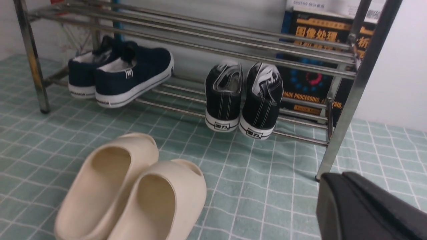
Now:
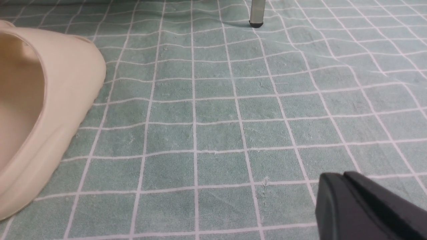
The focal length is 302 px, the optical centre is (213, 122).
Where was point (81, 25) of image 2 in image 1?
[194, 146]
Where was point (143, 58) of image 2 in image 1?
[231, 190]
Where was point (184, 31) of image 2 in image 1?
[264, 171]
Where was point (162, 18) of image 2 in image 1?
[250, 153]
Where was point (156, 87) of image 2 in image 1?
[235, 221]
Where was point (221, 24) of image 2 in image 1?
[293, 174]
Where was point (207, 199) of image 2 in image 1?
out of view
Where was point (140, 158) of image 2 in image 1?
out of view
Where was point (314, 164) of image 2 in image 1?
out of view
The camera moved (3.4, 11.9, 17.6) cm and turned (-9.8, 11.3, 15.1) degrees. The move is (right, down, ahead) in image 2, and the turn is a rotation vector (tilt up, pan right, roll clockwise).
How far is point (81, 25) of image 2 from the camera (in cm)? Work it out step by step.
Same point in image 1: (194, 146)
Lens distortion: small
Corrected for the turn = (194, 146) rotated by (9.8, -11.3, -15.1) degrees = (134, 107)
Disparity in y = 107 − 25 = 82 px
Pixels from centre = 107 − 122 = -15 px
Depth = (focal length × move down − pixels from centre × move ahead) / disparity = (302 × 11.9 − (-15) × 17.6) / 82 = (3593.8 − (-264)) / 82 = 3857.8 / 82 = 47.0 cm
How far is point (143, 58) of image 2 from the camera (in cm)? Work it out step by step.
Same point in image 1: (231, 190)
Lens distortion: small
Corrected for the turn = (231, 190) rotated by (9.8, -11.3, -15.1) degrees = (182, 139)
Disparity in y = 139 − 58 = 81 px
Pixels from centre = 139 − 122 = 17 px
Depth = (focal length × move down − pixels from centre × move ahead) / disparity = (302 × 11.9 − 17 × 17.6) / 81 = (3593.8 − 299.2) / 81 = 3294.6 / 81 = 40.7 cm
